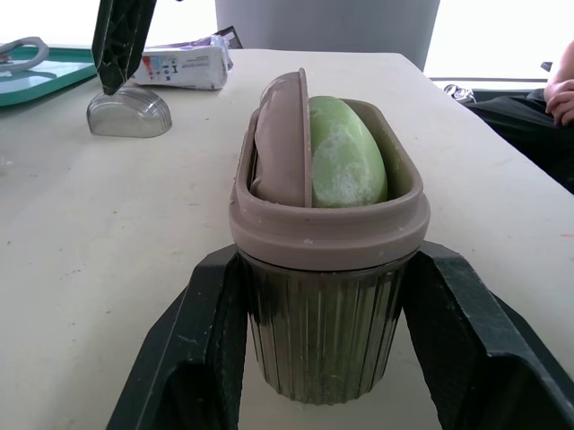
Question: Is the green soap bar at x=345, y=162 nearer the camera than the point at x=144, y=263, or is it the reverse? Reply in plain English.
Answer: Of the green soap bar at x=345, y=162 and the point at x=144, y=263, the camera is closer to the green soap bar at x=345, y=162.

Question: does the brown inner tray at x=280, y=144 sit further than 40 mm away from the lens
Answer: Yes

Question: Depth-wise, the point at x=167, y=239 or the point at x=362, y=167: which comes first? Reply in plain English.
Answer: From the camera's viewpoint, the closer of the point at x=167, y=239 and the point at x=362, y=167 is the point at x=362, y=167.

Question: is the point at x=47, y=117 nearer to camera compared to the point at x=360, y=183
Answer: No

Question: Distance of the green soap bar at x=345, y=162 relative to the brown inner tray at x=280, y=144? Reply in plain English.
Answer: The distance separating the brown inner tray at x=280, y=144 and the green soap bar at x=345, y=162 is roughly 14 mm.

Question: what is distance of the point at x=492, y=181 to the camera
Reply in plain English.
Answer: From the viewpoint of this photo, the point at x=492, y=181 is 242 mm away.

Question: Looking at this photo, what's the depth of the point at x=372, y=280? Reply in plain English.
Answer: The point at x=372, y=280 is at a depth of 72 mm.

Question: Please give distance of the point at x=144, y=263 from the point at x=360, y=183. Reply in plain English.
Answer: In the real scene, the point at x=144, y=263 and the point at x=360, y=183 are separated by 132 mm, point to point.

